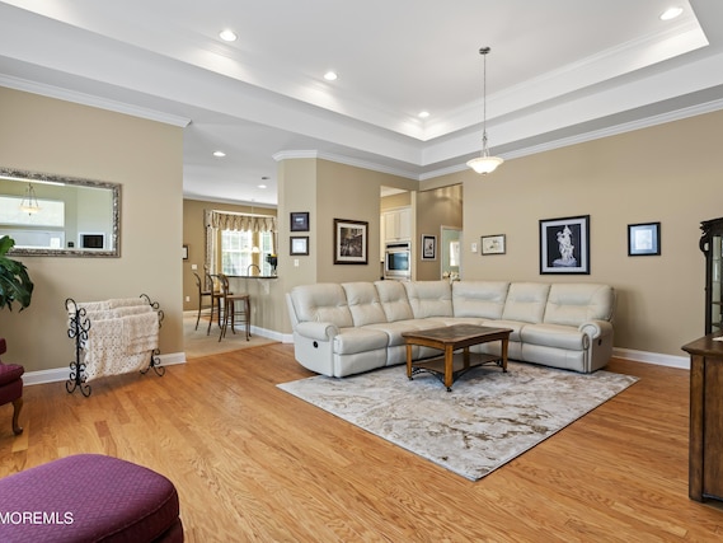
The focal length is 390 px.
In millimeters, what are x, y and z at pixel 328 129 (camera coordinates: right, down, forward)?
(-465, -1975, 5382)

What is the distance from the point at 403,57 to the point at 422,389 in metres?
3.45

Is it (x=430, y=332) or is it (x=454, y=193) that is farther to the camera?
(x=454, y=193)

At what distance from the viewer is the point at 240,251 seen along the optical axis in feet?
34.7

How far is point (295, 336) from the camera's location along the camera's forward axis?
4421mm

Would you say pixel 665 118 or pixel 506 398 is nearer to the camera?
pixel 506 398

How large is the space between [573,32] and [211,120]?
3.96 metres

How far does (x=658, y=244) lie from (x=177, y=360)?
19.2 feet

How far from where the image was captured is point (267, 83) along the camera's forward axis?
4407 millimetres

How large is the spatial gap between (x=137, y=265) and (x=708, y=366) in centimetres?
484

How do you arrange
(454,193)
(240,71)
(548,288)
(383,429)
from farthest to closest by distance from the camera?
(454,193) → (548,288) → (240,71) → (383,429)

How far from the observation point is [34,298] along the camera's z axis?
3.67 metres

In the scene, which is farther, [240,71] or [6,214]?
[240,71]

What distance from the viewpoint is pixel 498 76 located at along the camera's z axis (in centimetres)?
468

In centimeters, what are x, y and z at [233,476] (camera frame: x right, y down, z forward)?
(-72, 114, 215)

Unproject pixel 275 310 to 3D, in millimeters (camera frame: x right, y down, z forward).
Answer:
(-1380, 627, 6138)

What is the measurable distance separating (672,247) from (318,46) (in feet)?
14.9

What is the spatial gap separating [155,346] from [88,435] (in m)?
1.33

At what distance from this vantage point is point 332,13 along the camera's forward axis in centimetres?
345

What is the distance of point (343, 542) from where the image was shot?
5.40 ft

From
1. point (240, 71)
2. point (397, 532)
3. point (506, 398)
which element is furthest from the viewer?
point (240, 71)

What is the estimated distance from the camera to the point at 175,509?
1258mm

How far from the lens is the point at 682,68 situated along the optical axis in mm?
4062
